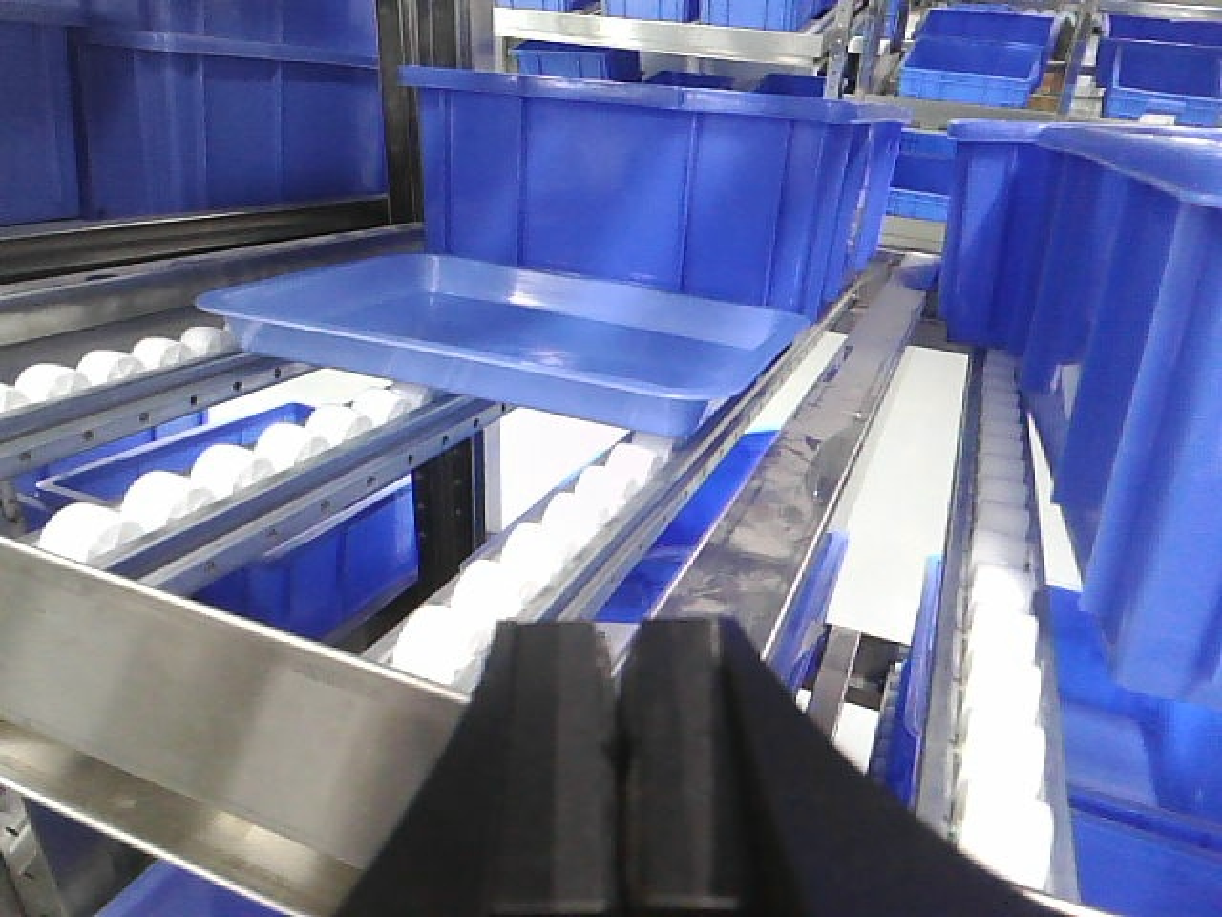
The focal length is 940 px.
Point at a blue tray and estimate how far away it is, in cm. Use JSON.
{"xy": [621, 354], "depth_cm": 63.1}
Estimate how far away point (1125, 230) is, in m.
0.387
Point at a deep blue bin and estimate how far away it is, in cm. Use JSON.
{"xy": [625, 180], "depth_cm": 70.8}
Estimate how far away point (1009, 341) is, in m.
0.720
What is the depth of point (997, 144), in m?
0.691
